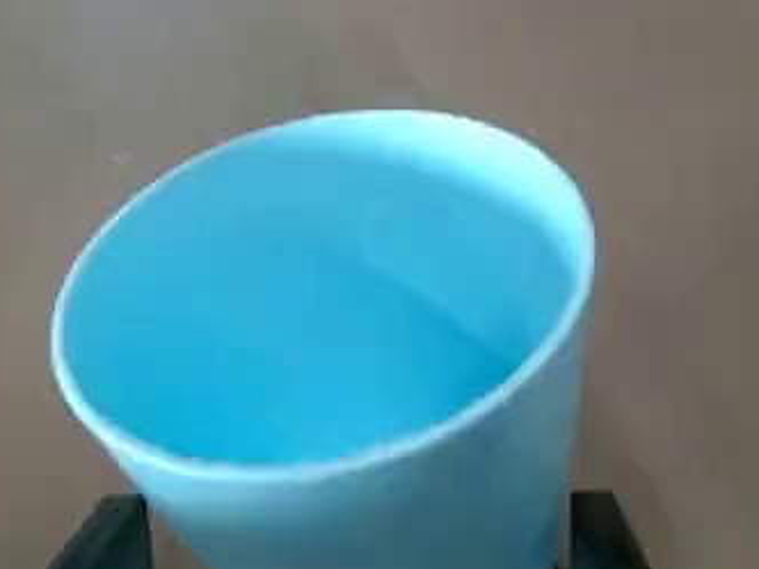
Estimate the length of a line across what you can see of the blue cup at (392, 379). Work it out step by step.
Real size ~ 9.2 cm
Endpoints: (203, 154), (550, 568)
Size in pixels = sqrt((550 - 203)**2 + (568 - 154)**2) = 540 px
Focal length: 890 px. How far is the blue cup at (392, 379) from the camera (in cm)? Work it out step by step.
Distance from the camera = focal length * real size / size in pixels = 890 * 9.2 / 540 = 15.2 cm
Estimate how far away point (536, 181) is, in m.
0.138
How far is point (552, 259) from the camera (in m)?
0.139
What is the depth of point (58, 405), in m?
0.226
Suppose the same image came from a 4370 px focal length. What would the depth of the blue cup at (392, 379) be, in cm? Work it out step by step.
Distance from the camera = focal length * real size / size in pixels = 4370 * 9.2 / 540 = 74.5 cm
